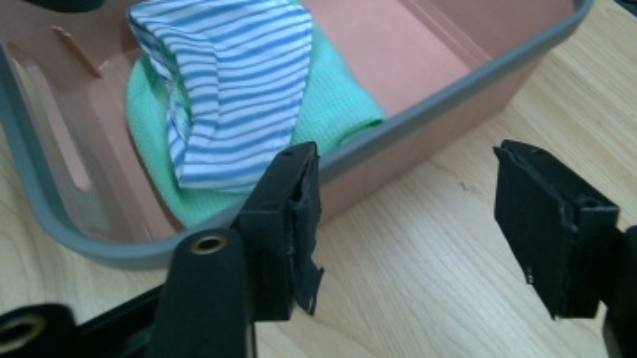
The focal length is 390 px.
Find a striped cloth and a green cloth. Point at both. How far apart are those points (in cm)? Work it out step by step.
Striped cloth: pixel (224, 40), depth ≈ 24.2 cm
Green cloth: pixel (340, 111), depth ≈ 22.2 cm
Difference across the image ≈ 8.8 cm
Depth difference = 24.2 - 22.2 = 2.0 cm
Distance = √(difference across the image² + depth difference²) = √(8.8² + 2.0²) = 9.0 cm
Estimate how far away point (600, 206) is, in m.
0.07
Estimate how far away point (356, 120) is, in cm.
21.1
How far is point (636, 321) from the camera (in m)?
0.06
